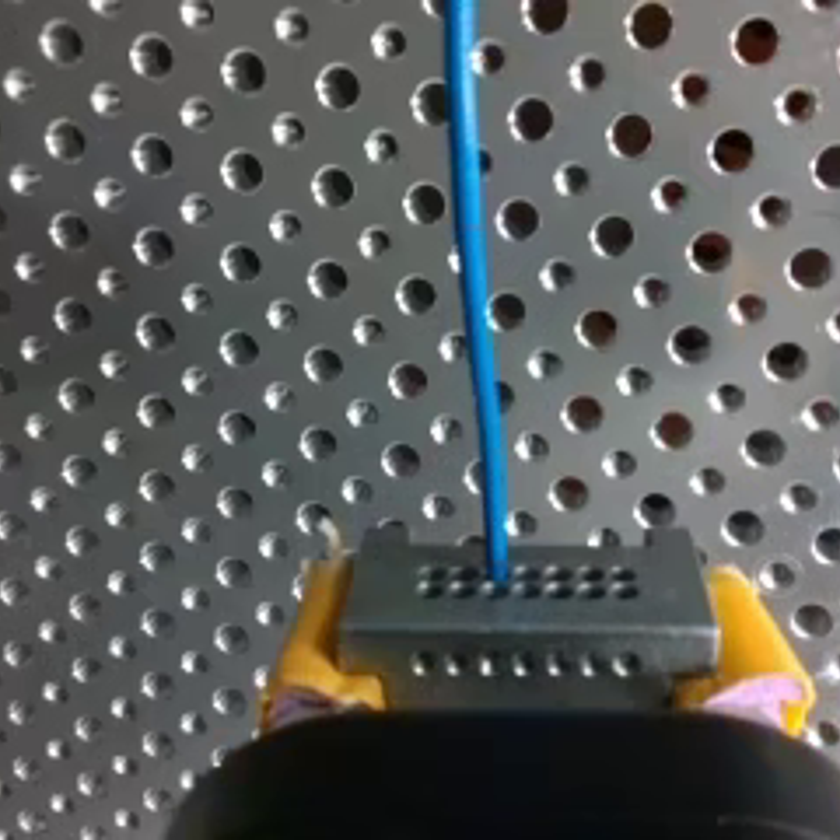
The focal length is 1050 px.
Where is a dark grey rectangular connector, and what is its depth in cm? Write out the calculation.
Pixel: (575, 638)
Endpoints: (344, 619), (712, 619)
Span in the image = 712 - 344 = 368 px
Physical span ≈ 4.1 cm
Depth = focal length * physical span / span in the image = 1050 * 4.1 / 368 = 11.7 cm
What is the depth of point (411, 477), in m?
0.25
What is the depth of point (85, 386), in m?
0.26
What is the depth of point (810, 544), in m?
0.24
